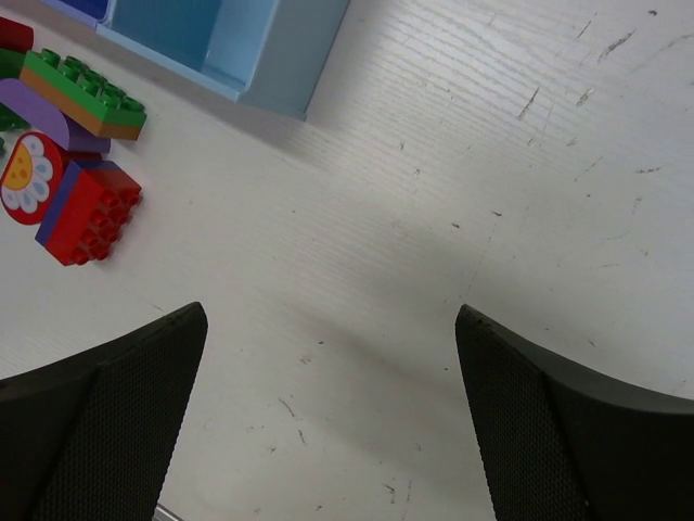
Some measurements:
Using depth, how far is point (x=496, y=310) from the green-on-orange brick at (x=81, y=96)? Answer in a sentence.
In the real scene, point (x=496, y=310) and the green-on-orange brick at (x=81, y=96) are separated by 266 millimetres, point to point.
what depth is the end light blue bin at (x=271, y=43) at
Answer in a sentence.
Looking through the camera, the end light blue bin at (x=271, y=43) is about 173 millimetres away.
What's the z-distance of the green-on-orange brick at (x=81, y=96) from the camera? Answer in a sentence.
Along the camera's viewing axis, the green-on-orange brick at (x=81, y=96) is 243 millimetres out.
